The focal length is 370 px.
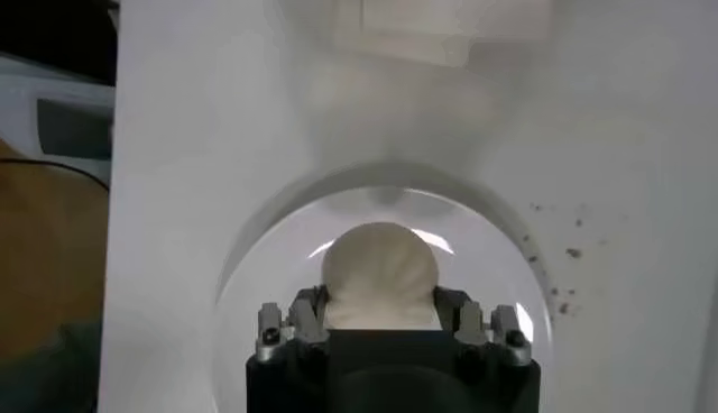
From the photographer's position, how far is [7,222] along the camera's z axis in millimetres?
1087

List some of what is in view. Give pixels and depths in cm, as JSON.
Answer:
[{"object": "plate", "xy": [259, 269], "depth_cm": 33.0}]

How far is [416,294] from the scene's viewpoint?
221 mm

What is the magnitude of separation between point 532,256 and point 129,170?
0.388 metres

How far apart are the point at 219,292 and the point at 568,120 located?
0.367 m

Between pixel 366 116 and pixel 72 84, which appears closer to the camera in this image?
pixel 366 116

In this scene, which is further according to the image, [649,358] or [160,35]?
[649,358]

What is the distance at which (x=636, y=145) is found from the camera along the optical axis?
352mm

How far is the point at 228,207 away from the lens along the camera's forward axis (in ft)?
1.136

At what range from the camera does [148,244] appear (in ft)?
1.133

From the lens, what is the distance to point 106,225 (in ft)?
3.557

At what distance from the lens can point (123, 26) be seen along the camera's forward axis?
13.15 inches

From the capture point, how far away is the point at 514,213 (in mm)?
354

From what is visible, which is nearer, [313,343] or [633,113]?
[313,343]

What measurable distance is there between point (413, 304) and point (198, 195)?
23.2cm

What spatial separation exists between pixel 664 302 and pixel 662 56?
0.236 meters

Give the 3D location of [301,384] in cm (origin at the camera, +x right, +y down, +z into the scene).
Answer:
(-2.2, 6.1, 13.1)

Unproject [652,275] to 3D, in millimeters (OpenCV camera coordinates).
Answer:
(283, 63, 361)
